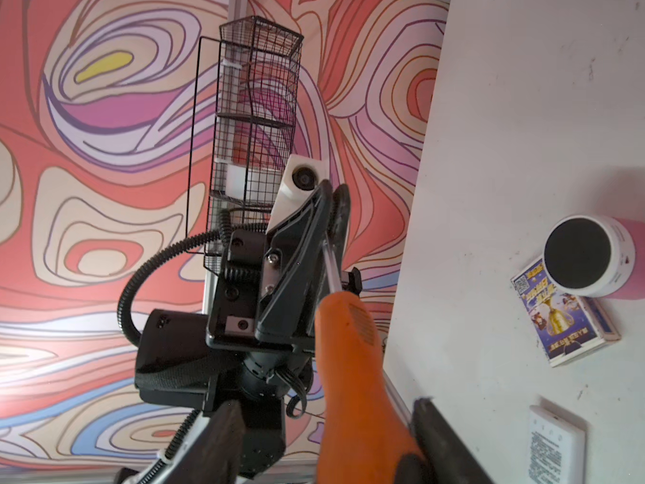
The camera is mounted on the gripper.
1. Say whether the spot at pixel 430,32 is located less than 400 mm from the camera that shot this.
No
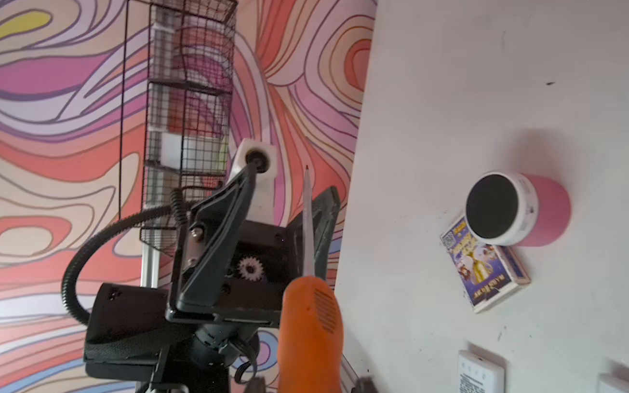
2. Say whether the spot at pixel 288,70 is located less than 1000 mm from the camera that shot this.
Yes
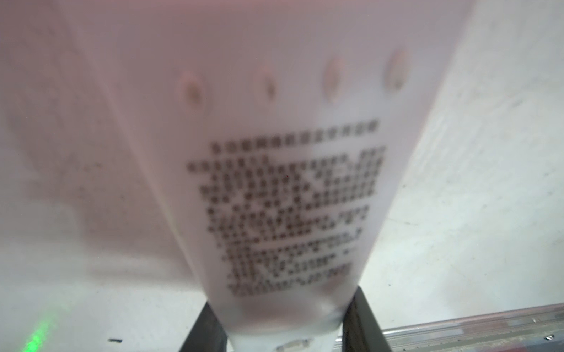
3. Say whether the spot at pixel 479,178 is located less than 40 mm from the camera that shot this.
No
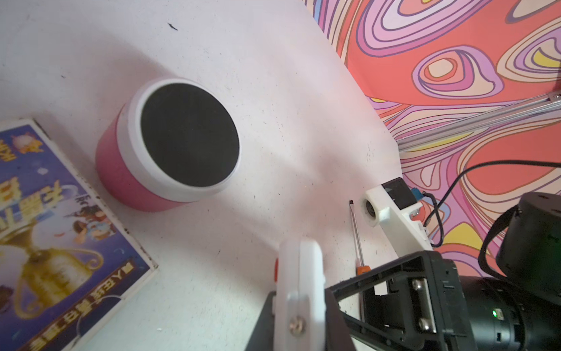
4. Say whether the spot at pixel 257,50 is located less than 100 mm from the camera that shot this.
No
